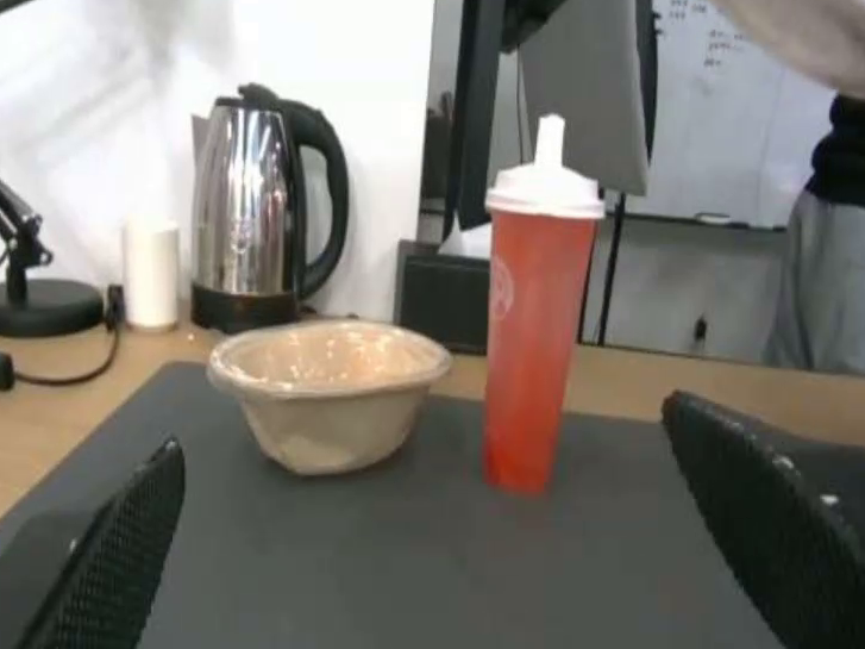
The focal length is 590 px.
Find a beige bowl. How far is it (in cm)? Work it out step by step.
Location: (331, 394)
Opposite edges: (243, 409), (436, 381)
Size in the image = √((436 - 243)² + (409 - 381)²) = 195 px
Actual size ≈ 14.6 cm
Depth = focal length · actual size / size in the image = 590 · 14.6 / 195 = 44.2 cm
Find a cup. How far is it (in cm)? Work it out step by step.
Location: (545, 206)
Opposite edges: (489, 304), (580, 306)
Size in the image = √((580 - 489)² + (306 - 304)²) = 91 px
Actual size ≈ 6.7 cm
Depth = focal length · actual size / size in the image = 590 · 6.7 / 91 = 43.4 cm
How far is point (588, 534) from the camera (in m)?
0.430
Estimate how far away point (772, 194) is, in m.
2.771
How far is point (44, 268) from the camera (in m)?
0.909
